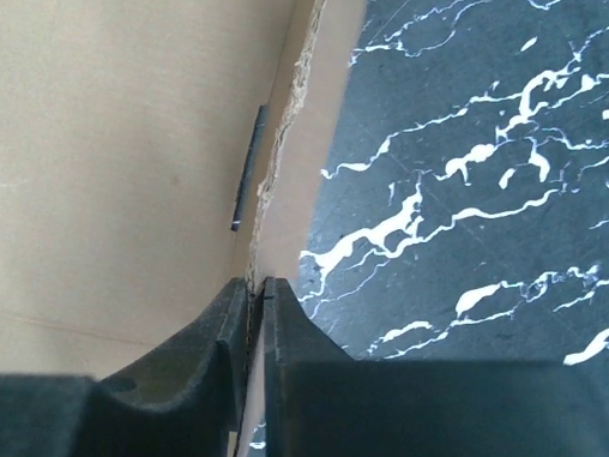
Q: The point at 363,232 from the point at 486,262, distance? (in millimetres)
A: ~69 millimetres
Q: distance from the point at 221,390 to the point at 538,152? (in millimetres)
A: I get 238 millimetres.
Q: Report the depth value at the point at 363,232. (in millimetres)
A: About 261 millimetres.
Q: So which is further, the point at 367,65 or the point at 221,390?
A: The point at 367,65 is farther.
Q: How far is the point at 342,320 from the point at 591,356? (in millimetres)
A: It comes to 147 millimetres.
